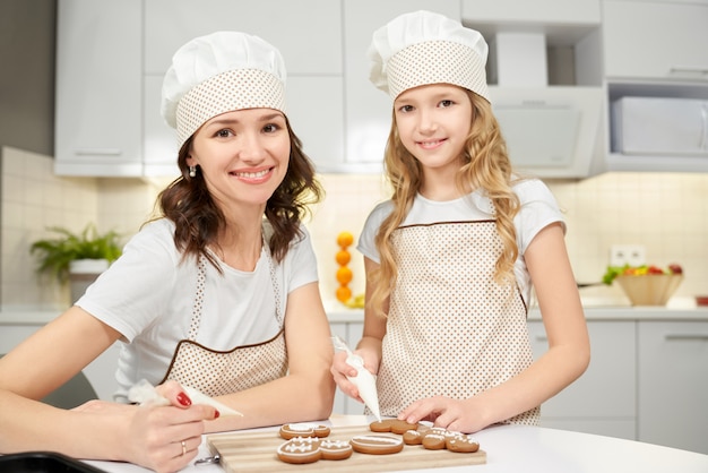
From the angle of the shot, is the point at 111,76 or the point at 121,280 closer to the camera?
the point at 121,280

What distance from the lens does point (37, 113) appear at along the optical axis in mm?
3109

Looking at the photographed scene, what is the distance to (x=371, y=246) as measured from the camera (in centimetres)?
158

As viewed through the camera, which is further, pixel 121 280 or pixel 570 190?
pixel 570 190

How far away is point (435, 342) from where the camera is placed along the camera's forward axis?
141cm

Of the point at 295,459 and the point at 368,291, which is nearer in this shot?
the point at 295,459

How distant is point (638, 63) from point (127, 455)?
3.07 metres

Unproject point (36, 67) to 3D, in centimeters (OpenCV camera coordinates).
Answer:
(-139, -74, 310)

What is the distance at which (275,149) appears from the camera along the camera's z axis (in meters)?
1.27

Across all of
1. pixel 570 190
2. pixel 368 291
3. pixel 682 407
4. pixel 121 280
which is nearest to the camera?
pixel 121 280

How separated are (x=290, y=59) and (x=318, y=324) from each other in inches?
81.1

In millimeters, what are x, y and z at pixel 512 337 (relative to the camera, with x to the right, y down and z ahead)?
(315, 201, 1406)

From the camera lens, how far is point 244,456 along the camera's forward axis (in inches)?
34.4

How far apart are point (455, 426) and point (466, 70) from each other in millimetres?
735

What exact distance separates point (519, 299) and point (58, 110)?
2.46 meters

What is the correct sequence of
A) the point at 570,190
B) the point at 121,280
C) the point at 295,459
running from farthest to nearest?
the point at 570,190 > the point at 121,280 > the point at 295,459

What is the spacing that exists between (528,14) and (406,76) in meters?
2.06

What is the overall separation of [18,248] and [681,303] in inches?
121

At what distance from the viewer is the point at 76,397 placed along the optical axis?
4.30 ft

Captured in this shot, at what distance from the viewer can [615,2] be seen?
3.30m

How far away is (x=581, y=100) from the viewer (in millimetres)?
3225

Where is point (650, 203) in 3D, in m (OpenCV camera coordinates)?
(1.50, -0.17, 3.58)

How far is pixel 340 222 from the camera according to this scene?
11.4 ft
